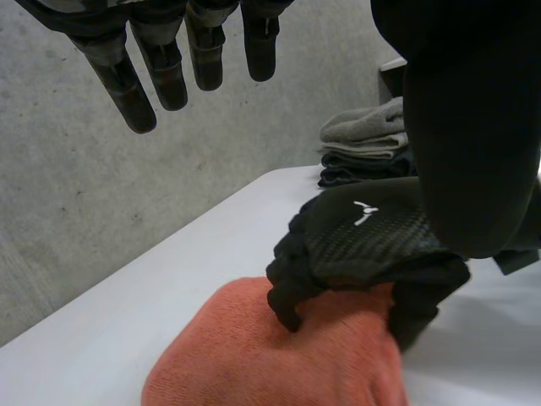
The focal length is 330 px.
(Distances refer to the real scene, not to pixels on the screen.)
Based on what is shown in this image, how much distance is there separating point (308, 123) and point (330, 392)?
104.7cm

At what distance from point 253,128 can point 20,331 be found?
69.7 centimetres

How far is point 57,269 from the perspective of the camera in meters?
0.58

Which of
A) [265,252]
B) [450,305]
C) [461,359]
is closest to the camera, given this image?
[461,359]

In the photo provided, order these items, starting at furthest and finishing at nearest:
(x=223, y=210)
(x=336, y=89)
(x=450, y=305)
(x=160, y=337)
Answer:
(x=336, y=89) → (x=223, y=210) → (x=160, y=337) → (x=450, y=305)

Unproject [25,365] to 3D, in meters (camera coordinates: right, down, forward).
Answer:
(-0.330, 0.215, 0.443)

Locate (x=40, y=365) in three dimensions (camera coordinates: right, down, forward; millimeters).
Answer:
(-301, 209, 430)

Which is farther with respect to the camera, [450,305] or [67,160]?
[67,160]

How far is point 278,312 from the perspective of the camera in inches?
9.95

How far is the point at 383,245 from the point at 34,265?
0.59 meters

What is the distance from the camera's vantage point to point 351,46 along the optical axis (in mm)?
1420

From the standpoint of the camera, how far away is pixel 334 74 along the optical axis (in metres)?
1.31

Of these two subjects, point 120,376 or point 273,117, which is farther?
point 273,117

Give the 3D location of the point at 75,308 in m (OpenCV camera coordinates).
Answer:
(-0.333, 0.175, 0.561)

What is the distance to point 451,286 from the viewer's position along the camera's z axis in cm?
20.2

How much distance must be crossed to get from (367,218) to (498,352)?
0.16 meters

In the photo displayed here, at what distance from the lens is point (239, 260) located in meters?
0.52

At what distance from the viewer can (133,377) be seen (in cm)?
35.2

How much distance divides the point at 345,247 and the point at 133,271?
52.5cm

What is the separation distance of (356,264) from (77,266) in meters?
0.58

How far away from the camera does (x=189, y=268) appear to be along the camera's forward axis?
1.812 ft

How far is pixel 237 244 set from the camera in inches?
22.87

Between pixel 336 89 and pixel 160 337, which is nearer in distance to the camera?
pixel 160 337
